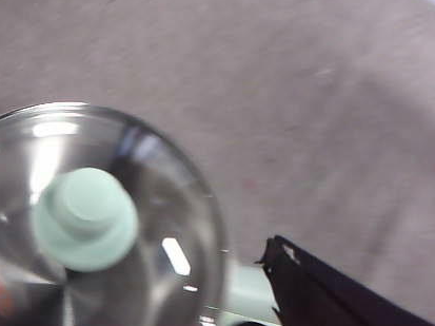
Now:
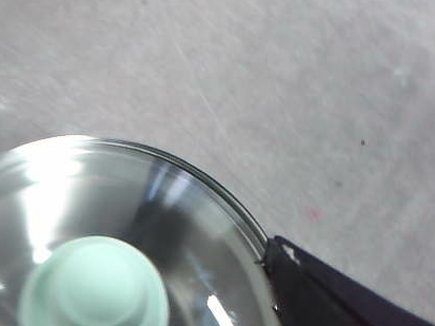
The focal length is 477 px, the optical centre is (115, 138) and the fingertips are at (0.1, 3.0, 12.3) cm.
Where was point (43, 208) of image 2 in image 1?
[39, 160]
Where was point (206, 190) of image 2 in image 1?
[170, 152]
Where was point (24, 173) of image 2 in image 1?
[22, 130]
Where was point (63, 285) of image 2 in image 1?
[67, 194]
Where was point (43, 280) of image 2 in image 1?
[50, 195]
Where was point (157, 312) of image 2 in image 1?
[130, 221]
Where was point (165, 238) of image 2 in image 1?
[132, 186]
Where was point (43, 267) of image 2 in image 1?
[49, 187]
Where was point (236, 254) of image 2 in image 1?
[190, 205]
